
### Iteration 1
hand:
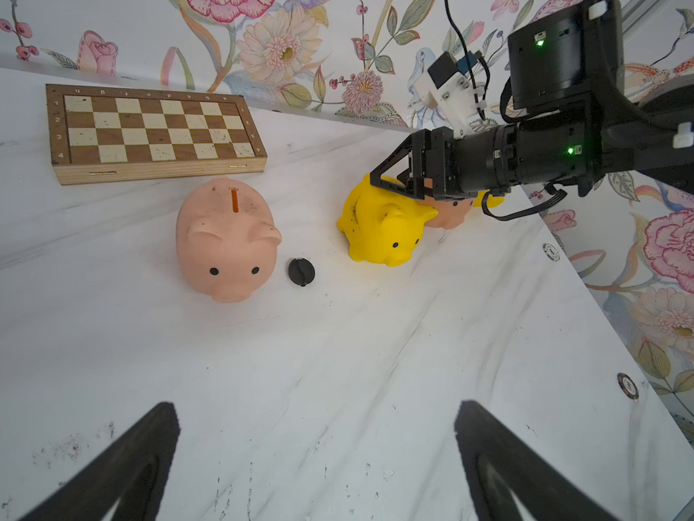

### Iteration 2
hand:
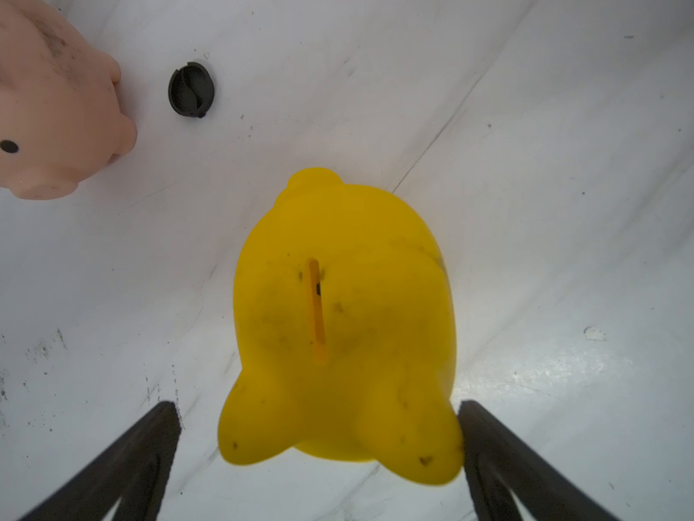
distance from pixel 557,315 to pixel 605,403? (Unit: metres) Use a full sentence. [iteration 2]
The estimated distance from pixel 605,403 to pixel 557,315 is 0.050 m.

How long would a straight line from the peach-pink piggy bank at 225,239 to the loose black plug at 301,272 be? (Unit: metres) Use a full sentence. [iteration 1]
A straight line from the peach-pink piggy bank at 225,239 to the loose black plug at 301,272 would be 0.140 m long.

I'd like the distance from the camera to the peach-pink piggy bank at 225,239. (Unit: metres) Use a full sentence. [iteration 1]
The peach-pink piggy bank at 225,239 has a depth from the camera of 0.242 m.

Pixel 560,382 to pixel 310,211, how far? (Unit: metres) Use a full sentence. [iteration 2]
distance from pixel 560,382 to pixel 310,211 is roughly 0.172 m

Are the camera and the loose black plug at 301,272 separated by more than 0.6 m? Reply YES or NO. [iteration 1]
NO.

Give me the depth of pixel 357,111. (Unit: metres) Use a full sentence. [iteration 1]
The camera depth at pixel 357,111 is 0.629 m.

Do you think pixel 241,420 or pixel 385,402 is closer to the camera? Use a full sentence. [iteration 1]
Of pixel 385,402 and pixel 241,420, the one nearer the lens is pixel 241,420.

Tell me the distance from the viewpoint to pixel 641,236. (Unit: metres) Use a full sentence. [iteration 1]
The distance between the lens and pixel 641,236 is 0.649 m.

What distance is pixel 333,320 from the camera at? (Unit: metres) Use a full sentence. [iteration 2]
Pixel 333,320 appears at a camera distance of 0.094 m.

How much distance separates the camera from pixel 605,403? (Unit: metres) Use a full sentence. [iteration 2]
Pixel 605,403 is at a depth of 0.176 m.

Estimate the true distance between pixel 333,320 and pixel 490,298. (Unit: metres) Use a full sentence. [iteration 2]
In the real scene, pixel 333,320 and pixel 490,298 are separated by 0.123 m, point to point.

